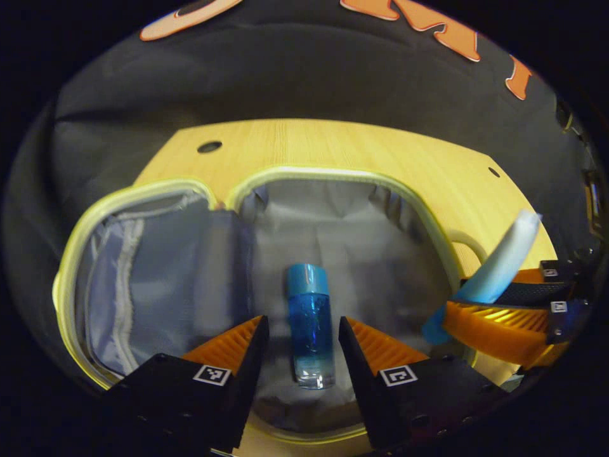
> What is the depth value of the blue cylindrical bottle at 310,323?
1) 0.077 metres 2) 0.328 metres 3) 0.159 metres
3
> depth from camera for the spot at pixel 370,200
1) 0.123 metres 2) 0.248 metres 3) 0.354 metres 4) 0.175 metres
2
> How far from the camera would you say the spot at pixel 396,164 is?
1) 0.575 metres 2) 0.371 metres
2
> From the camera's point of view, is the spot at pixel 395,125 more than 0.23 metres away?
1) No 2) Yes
2
